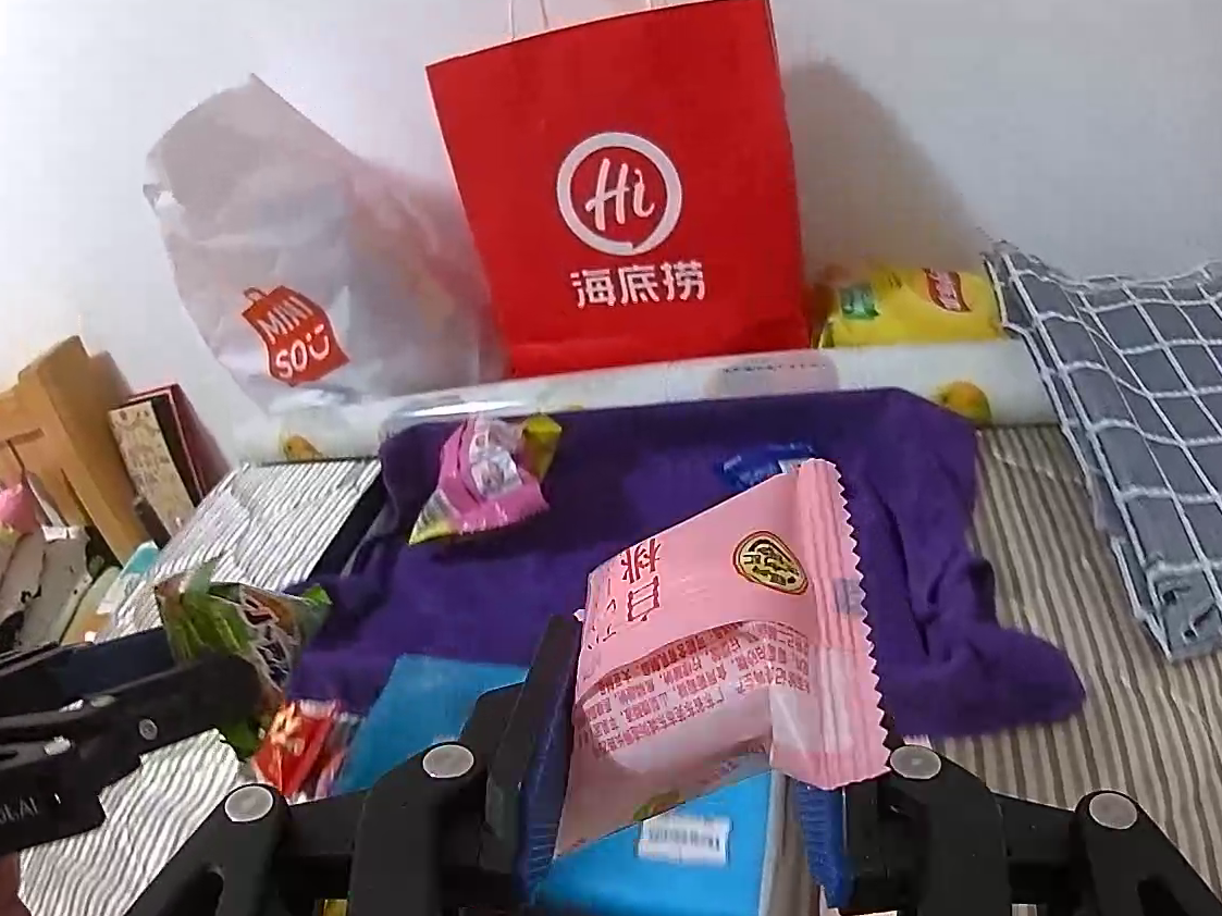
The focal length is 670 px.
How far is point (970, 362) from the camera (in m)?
0.393
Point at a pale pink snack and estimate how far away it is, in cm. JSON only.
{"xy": [725, 659], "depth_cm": 8.5}
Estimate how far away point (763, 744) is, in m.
0.083
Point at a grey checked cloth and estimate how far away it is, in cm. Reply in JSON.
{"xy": [1185, 458], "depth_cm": 29.5}
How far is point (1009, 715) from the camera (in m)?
0.237
